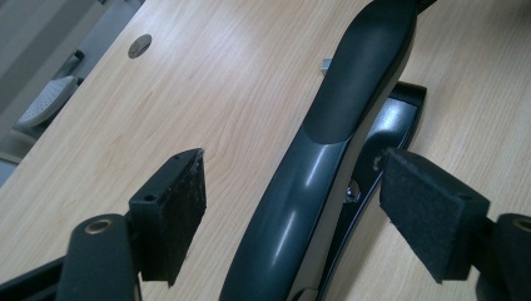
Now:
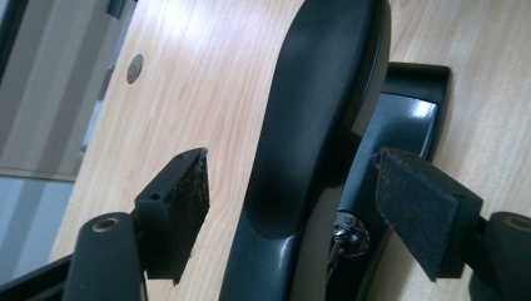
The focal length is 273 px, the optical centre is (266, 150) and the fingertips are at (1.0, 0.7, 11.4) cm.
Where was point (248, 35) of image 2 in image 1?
[269, 40]
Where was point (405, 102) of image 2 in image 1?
[396, 107]
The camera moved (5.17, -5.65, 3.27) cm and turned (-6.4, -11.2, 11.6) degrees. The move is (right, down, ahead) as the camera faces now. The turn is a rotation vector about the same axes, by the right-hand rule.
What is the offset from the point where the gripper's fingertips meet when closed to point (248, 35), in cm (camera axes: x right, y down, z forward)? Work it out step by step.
Match in image 1: (269, 40)
Lens distortion: small
Without the rotation = (269, 40) rotated by (6.4, 11.2, -11.6) degrees = (297, -3)
Disparity in x = 297 - 248 = 49 px
Pixels from centre = 297 - 266 = 31 px
Depth = (focal length × move right - pixels from centre × move ahead) / disparity = (273 × 5.17 - 31 × 3.27) / 49 = (1411.41 - 101.37) / 49 = 1310.04 / 49 = 26.7 cm
Right of the camera = (x - centre x) × depth / focal length = (248 - 266) × 26.7 / 273 = -1.8 cm
Down from the camera = (y - centre y) × depth / focal length = (35 - 150) × 26.7 / 273 = -11.2 cm
Offset = (right, down, depth) - fingertips = (-1.8, -11.2, 26.7) - (1.0, 0.7, 11.4) = (-2.8, -11.9, 15.3) cm
Would closing now pinch that exact spot? no
